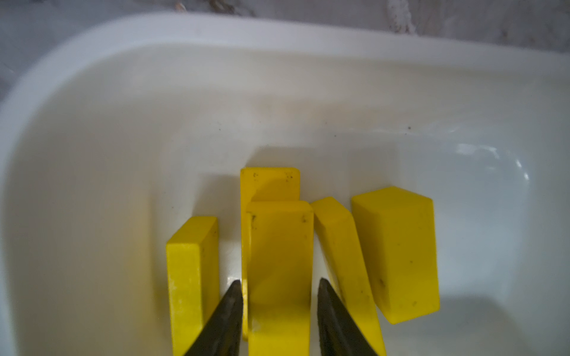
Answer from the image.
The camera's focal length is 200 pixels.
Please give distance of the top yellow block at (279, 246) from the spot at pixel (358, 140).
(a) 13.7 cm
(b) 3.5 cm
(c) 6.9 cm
c

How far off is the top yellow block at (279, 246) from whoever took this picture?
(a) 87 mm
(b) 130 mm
a

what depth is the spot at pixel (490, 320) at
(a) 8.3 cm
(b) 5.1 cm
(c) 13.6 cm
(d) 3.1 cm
c

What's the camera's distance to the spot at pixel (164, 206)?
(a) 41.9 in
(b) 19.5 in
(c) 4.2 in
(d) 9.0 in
c

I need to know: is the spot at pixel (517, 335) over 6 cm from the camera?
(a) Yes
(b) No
a

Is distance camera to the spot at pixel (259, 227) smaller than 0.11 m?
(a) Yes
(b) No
a

